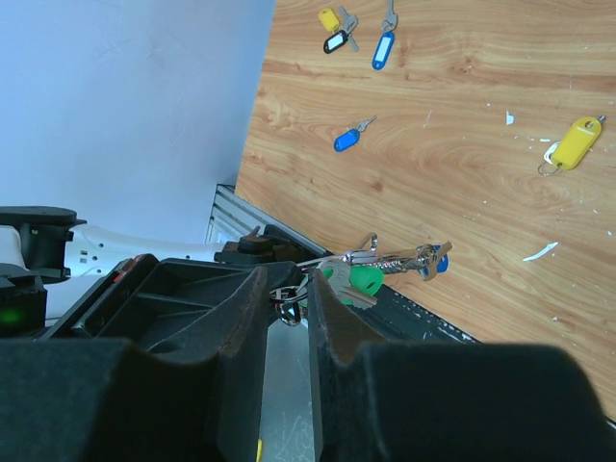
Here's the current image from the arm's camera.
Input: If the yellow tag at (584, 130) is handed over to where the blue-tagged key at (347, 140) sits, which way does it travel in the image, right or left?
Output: left
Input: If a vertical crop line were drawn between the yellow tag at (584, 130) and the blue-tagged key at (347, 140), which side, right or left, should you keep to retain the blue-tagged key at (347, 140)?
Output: left
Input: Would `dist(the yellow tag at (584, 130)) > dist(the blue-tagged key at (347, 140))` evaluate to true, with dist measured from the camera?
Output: no
